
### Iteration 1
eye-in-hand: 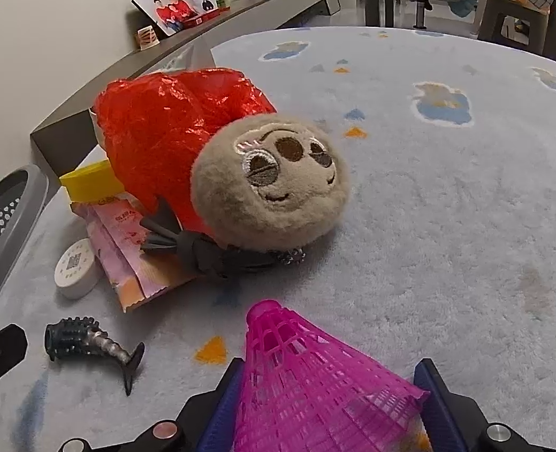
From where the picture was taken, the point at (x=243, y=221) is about 13 cm away.

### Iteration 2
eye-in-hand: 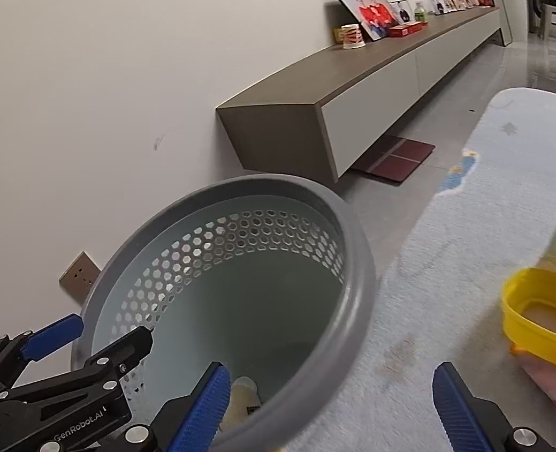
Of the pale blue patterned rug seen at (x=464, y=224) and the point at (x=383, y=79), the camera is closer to the pale blue patterned rug seen at (x=464, y=224).
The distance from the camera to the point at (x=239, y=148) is 88 cm.
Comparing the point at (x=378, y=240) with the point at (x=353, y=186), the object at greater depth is the point at (x=353, y=186).
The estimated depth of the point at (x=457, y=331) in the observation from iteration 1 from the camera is 12 cm.
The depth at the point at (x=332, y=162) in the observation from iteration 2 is 72 cm.

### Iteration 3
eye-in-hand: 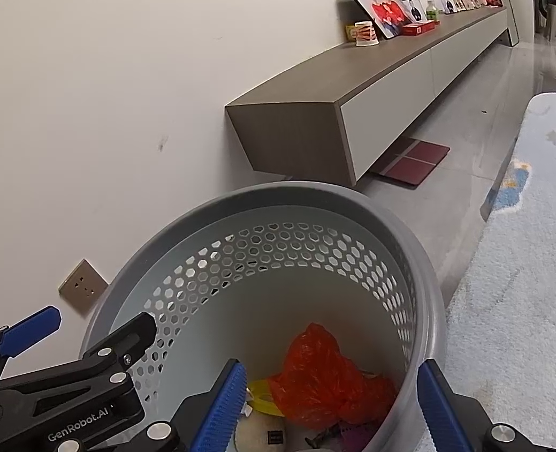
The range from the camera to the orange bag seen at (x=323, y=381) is 31 cm.
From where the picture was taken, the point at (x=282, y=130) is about 72 cm away.
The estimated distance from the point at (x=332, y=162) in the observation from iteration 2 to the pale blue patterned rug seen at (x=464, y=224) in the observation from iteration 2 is 53 cm.
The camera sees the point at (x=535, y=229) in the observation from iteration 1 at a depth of 14 cm.
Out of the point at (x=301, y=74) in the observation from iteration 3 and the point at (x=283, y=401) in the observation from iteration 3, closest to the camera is the point at (x=283, y=401) in the observation from iteration 3.
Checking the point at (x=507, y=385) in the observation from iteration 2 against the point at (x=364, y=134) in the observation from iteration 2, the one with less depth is the point at (x=507, y=385) in the observation from iteration 2.
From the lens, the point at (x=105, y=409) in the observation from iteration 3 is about 10 cm away.
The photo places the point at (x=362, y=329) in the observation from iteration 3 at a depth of 29 cm.
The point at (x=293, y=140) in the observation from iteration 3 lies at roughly 72 cm from the camera.
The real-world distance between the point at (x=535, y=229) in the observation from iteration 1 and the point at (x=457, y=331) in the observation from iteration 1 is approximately 9 cm.
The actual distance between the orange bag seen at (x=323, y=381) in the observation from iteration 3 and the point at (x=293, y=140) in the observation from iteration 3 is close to 54 cm.
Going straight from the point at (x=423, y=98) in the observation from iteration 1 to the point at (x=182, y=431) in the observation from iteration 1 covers 29 cm.
